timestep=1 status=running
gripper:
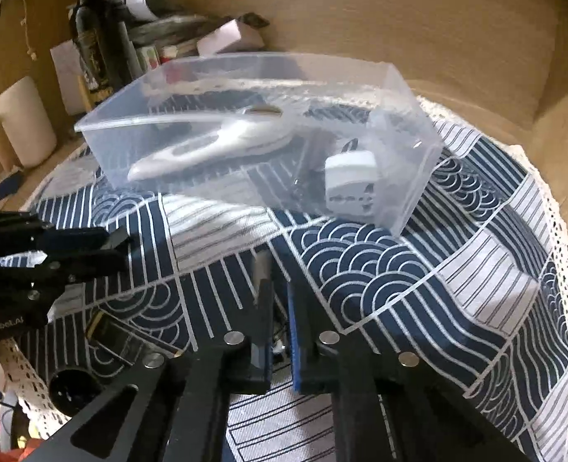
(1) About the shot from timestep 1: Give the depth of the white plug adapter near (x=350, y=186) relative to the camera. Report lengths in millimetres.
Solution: 146 mm
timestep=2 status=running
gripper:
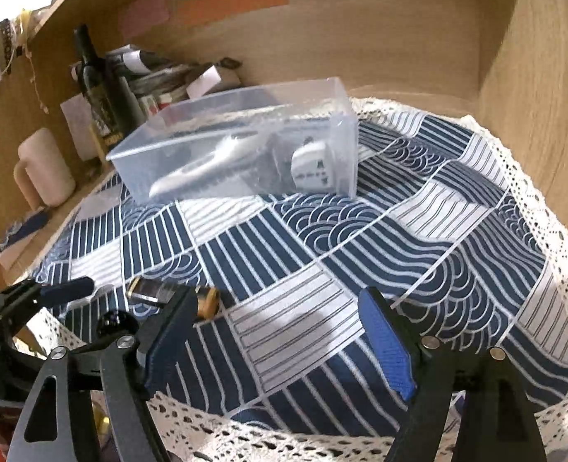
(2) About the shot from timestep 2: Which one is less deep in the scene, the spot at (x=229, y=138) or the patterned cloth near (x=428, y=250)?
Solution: the patterned cloth near (x=428, y=250)
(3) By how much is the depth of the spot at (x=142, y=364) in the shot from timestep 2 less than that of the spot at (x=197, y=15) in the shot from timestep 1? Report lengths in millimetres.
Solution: 212 mm
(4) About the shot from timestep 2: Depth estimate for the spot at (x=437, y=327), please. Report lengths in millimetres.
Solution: 116 mm
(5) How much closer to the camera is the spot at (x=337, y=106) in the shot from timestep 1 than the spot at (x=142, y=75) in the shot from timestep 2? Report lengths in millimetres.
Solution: 70 mm
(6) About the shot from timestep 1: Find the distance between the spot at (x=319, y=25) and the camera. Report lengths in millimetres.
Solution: 269 mm
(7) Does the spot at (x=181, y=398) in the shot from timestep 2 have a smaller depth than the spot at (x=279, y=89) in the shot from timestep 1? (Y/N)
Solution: Y
